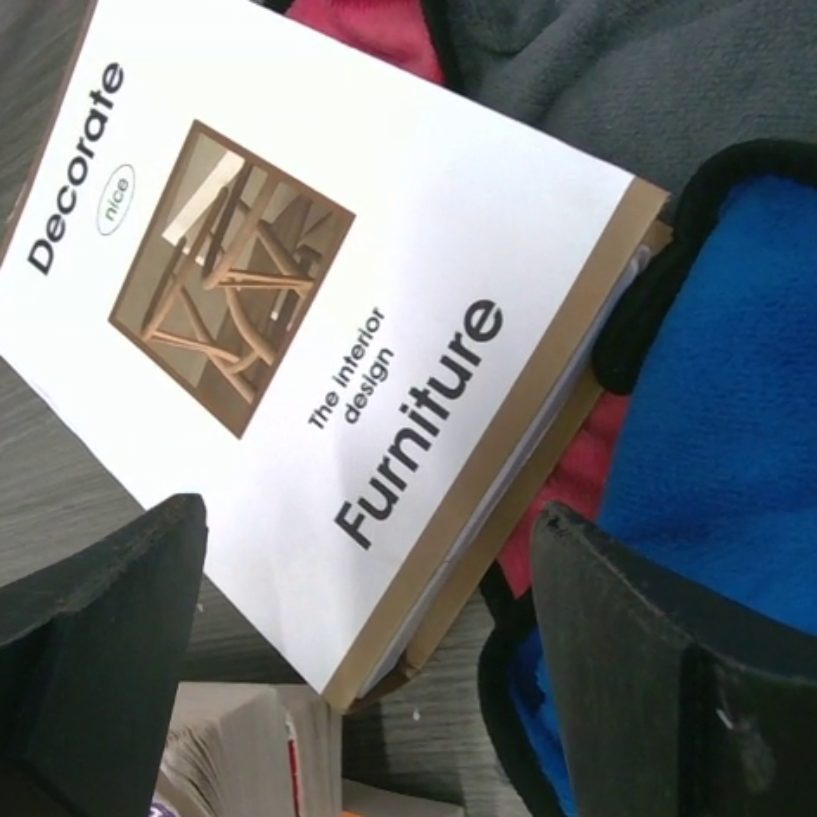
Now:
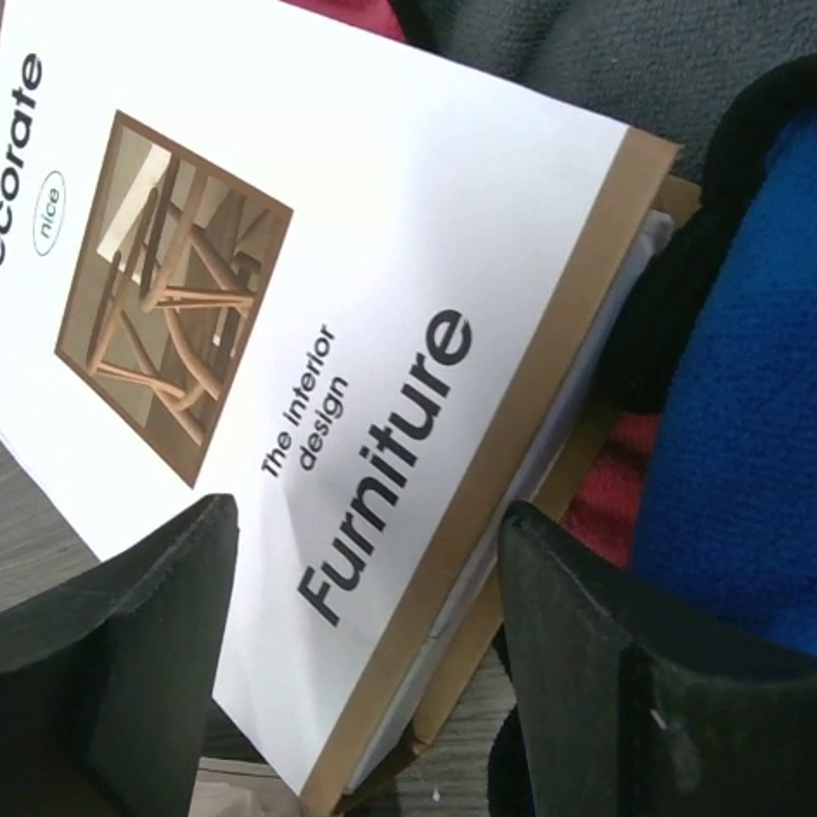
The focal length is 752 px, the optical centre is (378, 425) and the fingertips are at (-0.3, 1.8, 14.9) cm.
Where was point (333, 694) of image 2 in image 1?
[360, 604]
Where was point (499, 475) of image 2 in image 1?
[515, 427]
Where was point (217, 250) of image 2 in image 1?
[281, 242]
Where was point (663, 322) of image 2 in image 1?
[641, 321]
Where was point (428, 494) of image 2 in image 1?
[456, 441]
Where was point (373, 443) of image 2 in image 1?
[411, 402]
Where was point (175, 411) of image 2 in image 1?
[228, 373]
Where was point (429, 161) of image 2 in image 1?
[475, 186]
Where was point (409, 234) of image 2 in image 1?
[455, 240]
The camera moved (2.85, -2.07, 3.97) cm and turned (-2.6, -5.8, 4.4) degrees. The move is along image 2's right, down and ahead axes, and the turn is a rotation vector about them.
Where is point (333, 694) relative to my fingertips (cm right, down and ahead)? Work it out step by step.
Match in image 1: (360, 604)
Lens distortion: small
With the camera's turn undone = (360, 604) rotated by (2.6, 5.8, -4.4) degrees = (448, 567)
Disparity in y = 567 - 694 = -127 px
Pixels from centre = 567 - 425 = 142 px
Depth = (focal length · move down - pixels from centre · move ahead) / disparity = (752 · (-2.07) - 142 · 3.97) / (-127) = (-1556.64 - 563.74) / (-127) = -2120.38 / (-127) = 16.7 cm
Right of the camera = (x - centre x) · depth / focal length = (333 - 378) · 16.7 / 752 = -1.0 cm
Down from the camera = (y - centre y) · depth / focal length = (694 - 425) · 16.7 / 752 = 6.0 cm
Offset = (right, down, depth) - fingertips = (-1.0, 6.0, 16.7) - (-0.3, 1.8, 14.9) = (-0.7, 4.2, 1.8) cm
Would the fingertips close on that exact spot? no
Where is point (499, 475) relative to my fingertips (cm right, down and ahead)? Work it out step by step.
Match in image 1: (515, 427)
Lens distortion: small
With the camera's turn undone = (515, 427) rotated by (2.6, 5.8, -4.4) degrees = (594, 379)
Disparity in y = 379 - 475 = -96 px
Pixels from centre = 379 - 425 = -46 px
Depth = (focal length · move down - pixels from centre · move ahead) / disparity = (752 · (-2.07) - (-46) · 3.97) / (-96) = (-1556.64 - (-182.62)) / (-96) = -1374.02 / (-96) = 14.3 cm
Right of the camera = (x - centre x) · depth / focal length = (499 - 378) · 14.3 / 752 = 2.3 cm
Down from the camera = (y - centre y) · depth / focal length = (475 - 425) · 14.3 / 752 = 1.0 cm
Offset = (right, down, depth) - fingertips = (2.3, 1.0, 14.3) - (-0.3, 1.8, 14.9) = (2.6, -0.8, -0.6) cm
Would the fingertips close on that exact spot? maybe
